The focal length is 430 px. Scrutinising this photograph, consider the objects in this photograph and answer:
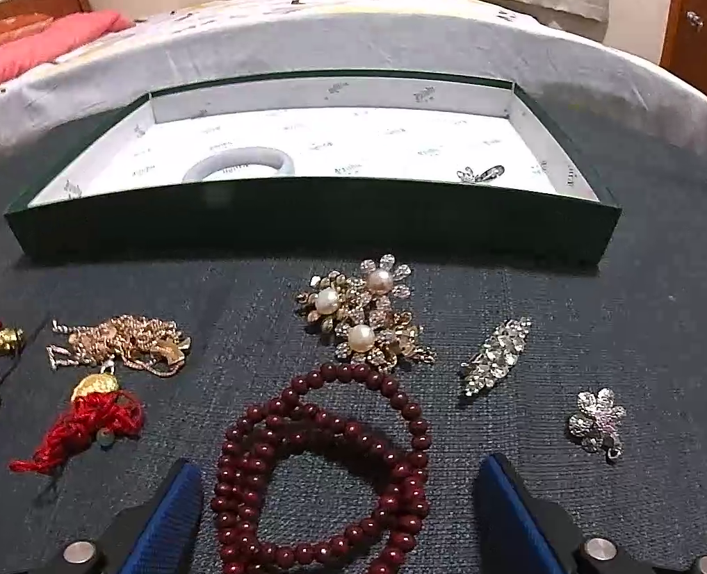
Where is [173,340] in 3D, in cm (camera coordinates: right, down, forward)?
(-6.8, 1.9, 15.0)

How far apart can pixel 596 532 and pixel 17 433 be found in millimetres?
207

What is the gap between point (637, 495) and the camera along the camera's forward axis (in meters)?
0.103

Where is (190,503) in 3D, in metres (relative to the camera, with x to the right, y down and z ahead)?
(-0.043, 0.056, 0.096)

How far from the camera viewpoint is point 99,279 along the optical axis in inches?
7.34

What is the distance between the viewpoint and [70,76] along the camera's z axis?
0.536 m

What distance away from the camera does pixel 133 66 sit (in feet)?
1.728

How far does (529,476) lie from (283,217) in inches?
5.53

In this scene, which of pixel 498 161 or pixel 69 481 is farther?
pixel 498 161

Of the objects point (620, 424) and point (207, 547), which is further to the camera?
point (620, 424)

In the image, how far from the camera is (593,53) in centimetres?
44.3

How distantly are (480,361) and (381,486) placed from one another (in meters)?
0.052

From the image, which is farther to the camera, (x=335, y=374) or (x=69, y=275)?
(x=69, y=275)

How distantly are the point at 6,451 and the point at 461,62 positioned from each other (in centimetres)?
57.6

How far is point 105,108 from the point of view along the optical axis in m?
0.551

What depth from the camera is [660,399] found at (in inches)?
5.12

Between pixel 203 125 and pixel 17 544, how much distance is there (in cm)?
33.2

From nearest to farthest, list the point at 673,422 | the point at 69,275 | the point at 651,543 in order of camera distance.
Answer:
the point at 651,543, the point at 673,422, the point at 69,275

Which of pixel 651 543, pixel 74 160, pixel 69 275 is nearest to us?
pixel 651 543

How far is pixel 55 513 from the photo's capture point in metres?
0.099

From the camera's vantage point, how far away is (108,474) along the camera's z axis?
0.112 metres

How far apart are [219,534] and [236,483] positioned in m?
0.016

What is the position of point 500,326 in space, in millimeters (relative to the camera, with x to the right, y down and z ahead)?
(53, 13, 147)
